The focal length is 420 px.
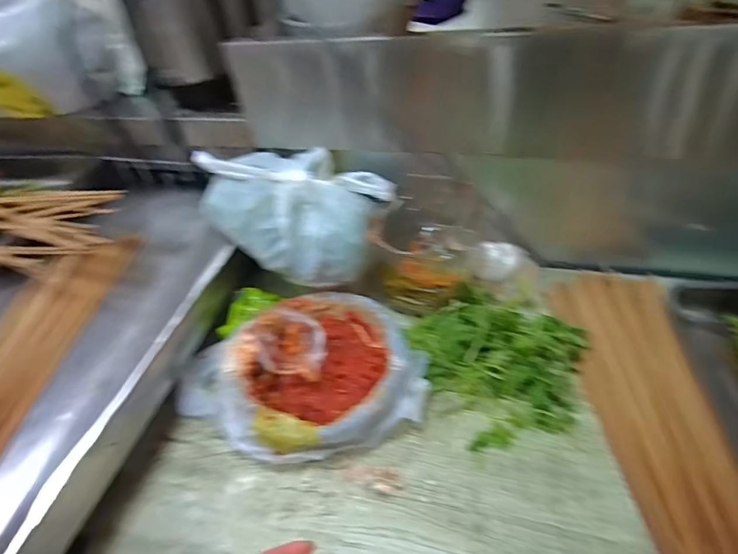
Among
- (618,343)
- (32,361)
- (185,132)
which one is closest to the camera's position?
(32,361)

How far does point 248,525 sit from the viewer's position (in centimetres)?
45.5

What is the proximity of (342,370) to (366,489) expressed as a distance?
0.476ft

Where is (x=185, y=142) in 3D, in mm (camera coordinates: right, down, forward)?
(-307, -224, 708)

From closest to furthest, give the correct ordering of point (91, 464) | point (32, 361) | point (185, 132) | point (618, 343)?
1. point (91, 464)
2. point (32, 361)
3. point (618, 343)
4. point (185, 132)

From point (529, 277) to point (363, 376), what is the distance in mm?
302

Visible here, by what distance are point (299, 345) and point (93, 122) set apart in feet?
1.66

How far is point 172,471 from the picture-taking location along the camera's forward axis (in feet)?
1.65

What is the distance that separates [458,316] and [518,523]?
257 mm

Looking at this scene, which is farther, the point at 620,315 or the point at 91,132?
the point at 91,132

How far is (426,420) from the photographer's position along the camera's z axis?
1.654ft

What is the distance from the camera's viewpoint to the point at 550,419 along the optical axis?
1.651 ft

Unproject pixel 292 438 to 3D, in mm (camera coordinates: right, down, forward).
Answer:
(-81, 172, 453)

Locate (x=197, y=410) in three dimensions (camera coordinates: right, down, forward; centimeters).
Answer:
(-21.8, 17.0, 54.3)

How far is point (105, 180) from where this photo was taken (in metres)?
0.78

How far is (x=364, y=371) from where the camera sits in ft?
1.79

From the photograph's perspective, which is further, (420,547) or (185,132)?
(185,132)

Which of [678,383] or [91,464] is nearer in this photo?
[91,464]

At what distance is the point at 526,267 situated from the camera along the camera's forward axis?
0.64 metres

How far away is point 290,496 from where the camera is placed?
472 mm

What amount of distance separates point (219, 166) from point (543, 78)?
0.85m

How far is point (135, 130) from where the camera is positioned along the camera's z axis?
69.3 centimetres

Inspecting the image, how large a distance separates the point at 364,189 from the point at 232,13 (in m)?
0.33
